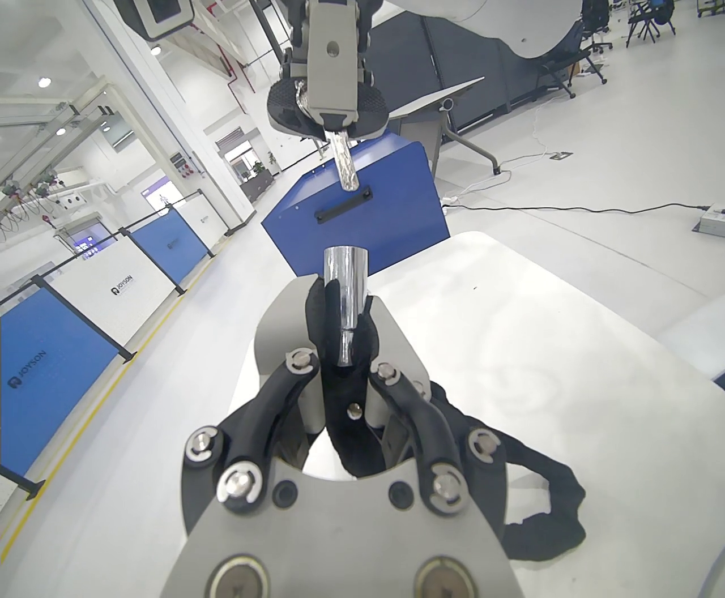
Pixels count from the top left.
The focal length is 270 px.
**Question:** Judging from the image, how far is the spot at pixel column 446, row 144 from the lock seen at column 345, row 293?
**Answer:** about 433.5 cm

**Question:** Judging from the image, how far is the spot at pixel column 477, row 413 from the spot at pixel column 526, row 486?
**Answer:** about 8.2 cm

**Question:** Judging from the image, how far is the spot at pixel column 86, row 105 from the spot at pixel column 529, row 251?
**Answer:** about 641.0 cm

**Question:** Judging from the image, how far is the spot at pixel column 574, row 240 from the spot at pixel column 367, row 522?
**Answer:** about 170.9 cm

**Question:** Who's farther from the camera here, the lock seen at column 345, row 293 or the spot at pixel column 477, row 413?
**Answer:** the spot at pixel column 477, row 413

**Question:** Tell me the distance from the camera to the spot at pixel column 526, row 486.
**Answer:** about 22.6 cm

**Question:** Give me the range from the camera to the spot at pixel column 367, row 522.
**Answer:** about 5.4 cm

